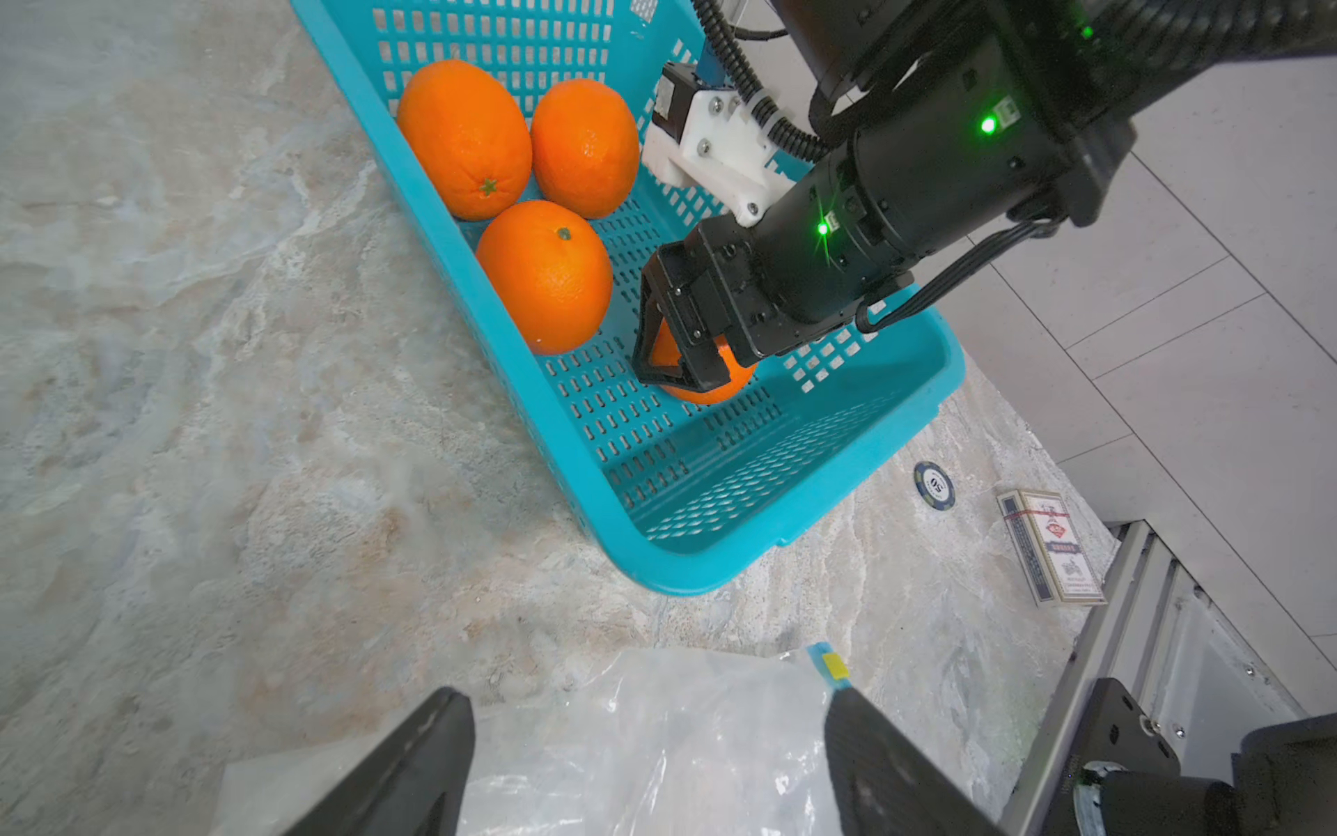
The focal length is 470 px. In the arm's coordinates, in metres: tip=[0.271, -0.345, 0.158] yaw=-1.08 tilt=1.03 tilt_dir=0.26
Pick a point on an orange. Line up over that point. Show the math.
Orange: pixel (540, 253)
Where the gripper would land: (534, 716)
Error right in the picture ≈ -0.031 m
Error up in the picture ≈ 0.198 m
Picture right, in the arm's axes = (cos(yaw), sin(yaw)) = (cos(-1.08), sin(-1.08)) = (0.471, -0.882)
Picture up, in the arm's axes = (-sin(yaw), cos(yaw)) = (0.882, 0.471)
Move = error right × picture right + error up × picture up = -0.031 × (0.471, -0.882) + 0.198 × (0.882, 0.471) = (0.160, 0.121) m
New position = tip + move = (0.271, -0.345) + (0.160, 0.121) = (0.431, -0.224) m
Distance to move = √(0.160² + 0.121²) = 0.201 m
Lined up to begin with (within 0.02 m)? 0.201 ≥ 0.02, so no
